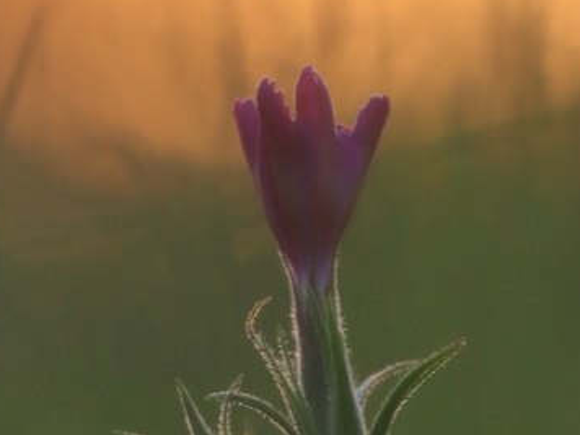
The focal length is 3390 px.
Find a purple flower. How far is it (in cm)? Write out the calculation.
Position in the image: (308, 170)
Opposite edges: (303, 70), (318, 290)
Span in pixels = √((318 - 303)² + (290 - 70)²) = 221 px
Actual span ≈ 1.2 cm
Distance = focal length × actual span / span in pixels = 3390 × 1.2 / 221 = 18.4 cm
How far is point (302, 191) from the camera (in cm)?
18.3
